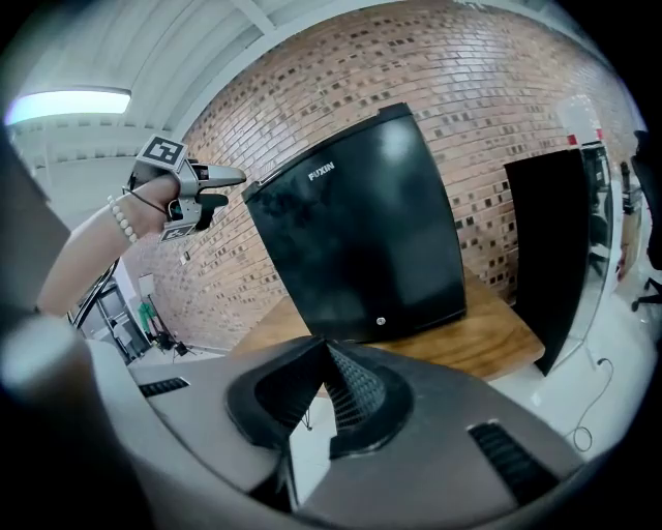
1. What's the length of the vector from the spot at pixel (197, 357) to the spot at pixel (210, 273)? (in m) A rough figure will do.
Around 2.10 metres.
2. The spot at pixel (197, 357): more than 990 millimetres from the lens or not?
Yes.
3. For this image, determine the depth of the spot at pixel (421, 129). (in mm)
Around 592 millimetres.
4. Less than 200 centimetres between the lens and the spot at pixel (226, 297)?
Yes.
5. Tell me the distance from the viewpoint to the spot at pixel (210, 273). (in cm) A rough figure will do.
Around 134 centimetres.
